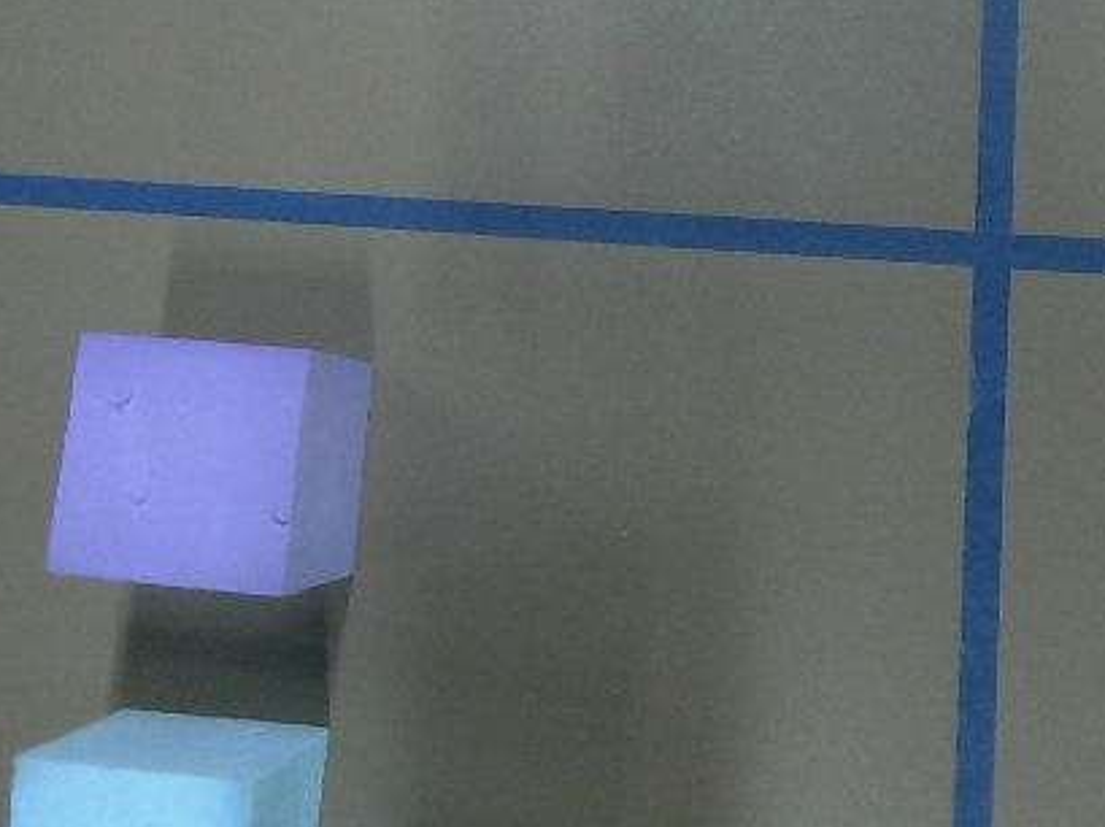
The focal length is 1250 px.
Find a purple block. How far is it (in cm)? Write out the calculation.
Position in the image: (212, 474)
Endpoints: (65, 450), (360, 480)
Size in pixels = √((360 − 65)² + (480 − 450)²) = 297 px
Physical size ≈ 7.9 cm
Distance = focal length × physical size / size in pixels = 1250 × 7.9 / 297 = 33.2 cm
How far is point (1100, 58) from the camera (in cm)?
35.8
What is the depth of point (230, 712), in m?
0.358
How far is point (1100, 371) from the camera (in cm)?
34.4
